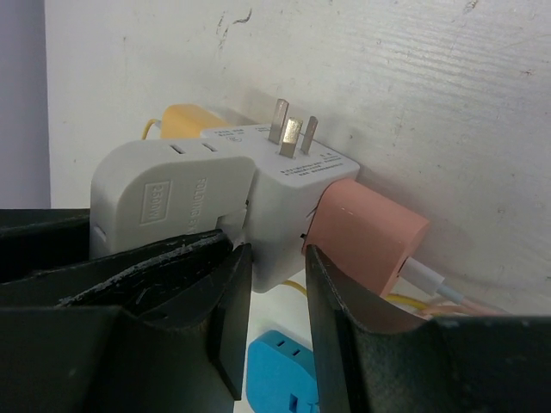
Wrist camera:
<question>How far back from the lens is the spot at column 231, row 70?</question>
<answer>About 21.6 centimeters</answer>
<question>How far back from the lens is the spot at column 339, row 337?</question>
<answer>About 6.1 centimeters</answer>
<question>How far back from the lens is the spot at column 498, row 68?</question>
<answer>About 12.9 centimeters</answer>
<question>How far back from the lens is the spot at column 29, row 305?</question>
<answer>About 7.8 centimeters</answer>
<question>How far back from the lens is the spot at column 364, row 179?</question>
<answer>About 17.3 centimeters</answer>
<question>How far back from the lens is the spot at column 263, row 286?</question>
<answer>About 15.5 centimeters</answer>
